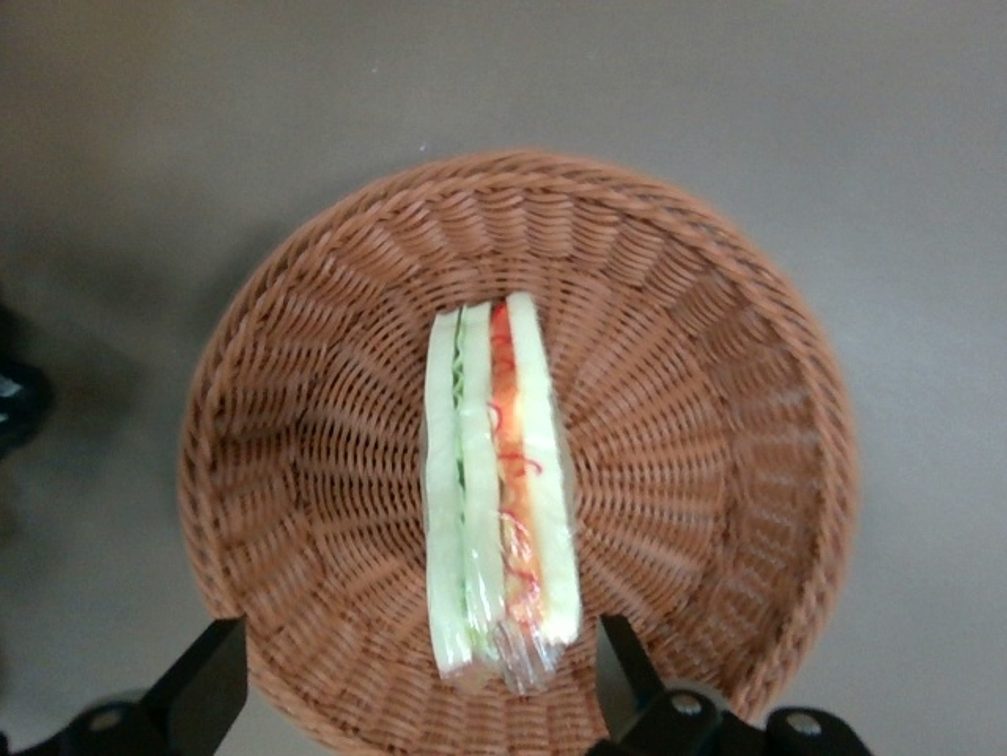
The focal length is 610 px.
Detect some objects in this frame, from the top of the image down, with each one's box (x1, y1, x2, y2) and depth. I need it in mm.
- brown wicker basket: [179, 153, 856, 754], 295 mm
- wrapped sandwich: [423, 293, 581, 693], 194 mm

